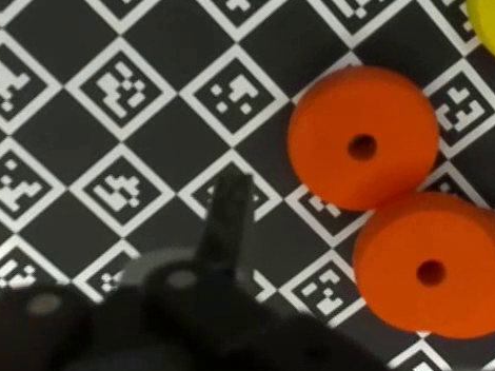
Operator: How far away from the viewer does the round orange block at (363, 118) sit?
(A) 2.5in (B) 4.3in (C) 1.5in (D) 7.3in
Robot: D
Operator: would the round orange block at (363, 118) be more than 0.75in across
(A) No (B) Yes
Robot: B
